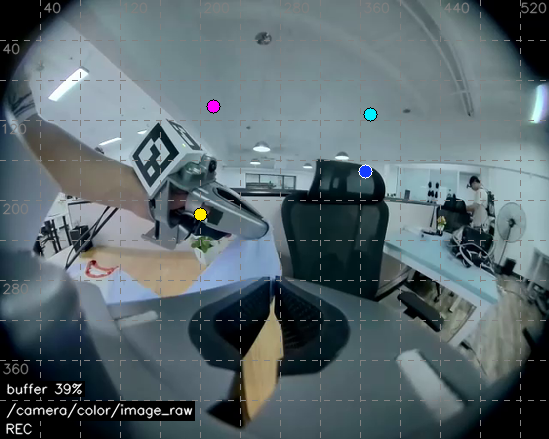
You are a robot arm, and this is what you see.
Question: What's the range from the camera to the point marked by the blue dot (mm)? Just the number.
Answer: 460

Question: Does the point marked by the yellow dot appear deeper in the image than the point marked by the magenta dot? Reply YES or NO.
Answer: NO

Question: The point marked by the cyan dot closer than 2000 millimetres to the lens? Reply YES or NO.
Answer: NO

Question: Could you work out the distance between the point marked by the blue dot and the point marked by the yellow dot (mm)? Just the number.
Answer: 593

